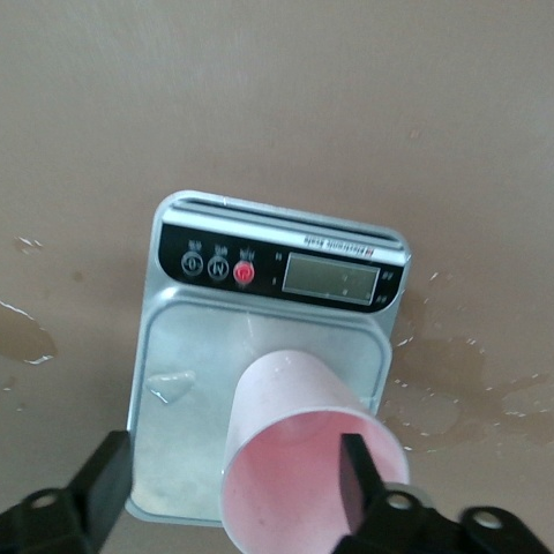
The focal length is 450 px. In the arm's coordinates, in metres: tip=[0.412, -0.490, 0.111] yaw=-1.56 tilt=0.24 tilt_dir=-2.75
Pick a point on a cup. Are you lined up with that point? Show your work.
Cup: at (285, 405)
Spot straight below the gripper: (235, 437)
Offset right in the image ~ 0.020 m
Offset up in the image ~ 0.008 m
Image right, in the arm's axes = (cos(yaw), sin(yaw)) = (cos(-1.56), sin(-1.56)) = (0.011, -1.000)
Image up, in the arm's axes = (-sin(yaw), cos(yaw)) = (1.000, 0.011)
Move = offset right * image right + offset up * image up = 0.020 * (0.011, -1.000) + 0.008 * (1.000, 0.011) = (0.008, -0.020) m
Target = tip + move = (0.412, -0.490) + (0.008, -0.020) = (0.420, -0.510) m
Length of the move = sqrt(0.008**2 + (-0.020)**2) = 0.022 m
Lined up (within 0.02 m)? 0.022 >= 0.02, so no
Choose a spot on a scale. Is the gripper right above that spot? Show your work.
Scale: at (189, 398)
Spot straight below the gripper: (235, 437)
Offset right in the image ~ -0.025 m
Offset up in the image ~ -0.032 m, ignoring height (the point only appears above the landing spot because of the viewpoint)
Image right, in the arm's axes = (cos(yaw), sin(yaw)) = (cos(-1.56), sin(-1.56)) = (0.011, -1.000)
Image up, in the arm's axes = (-sin(yaw), cos(yaw)) = (1.000, 0.011)
Move = offset right * image right + offset up * image up = -0.025 * (0.011, -1.000) + (-0.032) * (1.000, 0.011) = (-0.032, 0.025) m
Target = tip + move = (0.412, -0.490) + (-0.032, 0.025) = (0.380, -0.465) m
Length of the move = sqrt((-0.032)**2 + 0.025**2) = 0.041 m
Lined up (within 0.02 m)? 0.041 >= 0.02, so no
